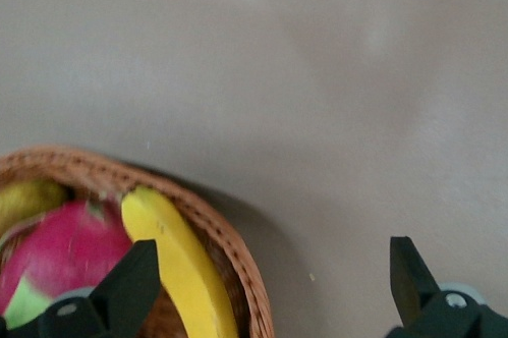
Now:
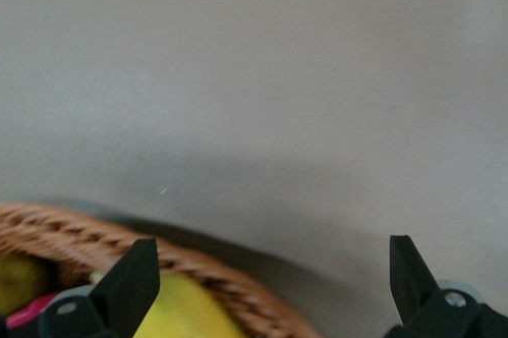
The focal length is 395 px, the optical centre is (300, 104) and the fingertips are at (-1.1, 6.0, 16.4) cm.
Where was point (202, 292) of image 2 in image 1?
[168, 201]
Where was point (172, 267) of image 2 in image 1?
[150, 187]
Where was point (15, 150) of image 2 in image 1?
[42, 111]
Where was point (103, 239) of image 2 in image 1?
[108, 171]
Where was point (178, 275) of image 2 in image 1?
[154, 192]
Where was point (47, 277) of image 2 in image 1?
[69, 197]
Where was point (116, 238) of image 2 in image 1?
[116, 170]
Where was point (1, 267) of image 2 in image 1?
[41, 186]
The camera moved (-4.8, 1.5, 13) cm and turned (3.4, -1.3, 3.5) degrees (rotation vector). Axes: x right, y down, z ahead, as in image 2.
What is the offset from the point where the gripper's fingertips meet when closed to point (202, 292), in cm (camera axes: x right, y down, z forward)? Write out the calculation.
Match in image 1: (168, 201)
Lens distortion: small
With the camera's turn undone = (168, 201) rotated by (-3.4, 1.3, -3.5) degrees = (183, 233)
Parallax in y = 233 - 292 = -59 px
Pixels from centre = 233 - 104 = 129 px
Depth = (focal length * move down - pixels from centre * move ahead) / parallax = (395 * 1.5 - 129 * 13) / (-59) = (592.5 - 1677) / (-59) = -1084.5 / (-59) = 18.4 cm
Right of the camera = (x - centre x) * depth / focal length = (202 - 300) * 18.4 / 395 = -4.6 cm
Down from the camera = (y - centre y) * depth / focal length = (292 - 104) * 18.4 / 395 = 8.8 cm
Offset = (right, down, depth) - fingertips = (-4.6, 8.8, 18.4) - (-1.1, 6.0, 16.4) = (-3.5, 2.8, 2.0) cm
Between the fingers? no
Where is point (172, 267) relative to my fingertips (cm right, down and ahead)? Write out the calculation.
Match in image 1: (150, 187)
Lens distortion: small
With the camera's turn undone = (150, 187) rotated by (-3.4, 1.3, -3.5) degrees = (164, 220)
Parallax in y = 220 - 267 = -47 px
Pixels from centre = 220 - 104 = 116 px
Depth = (focal length * move down - pixels from centre * move ahead) / parallax = (395 * 1.5 - 116 * 13) / (-47) = (592.5 - 1508) / (-47) = -915.5 / (-47) = 19.5 cm
Right of the camera = (x - centre x) * depth / focal length = (172 - 300) * 19.5 / 395 = -6.3 cm
Down from the camera = (y - centre y) * depth / focal length = (267 - 104) * 19.5 / 395 = 8.0 cm
Offset = (right, down, depth) - fingertips = (-6.3, 8.0, 19.5) - (-1.1, 6.0, 16.4) = (-5.2, 2.0, 3.1) cm
Between the fingers? no
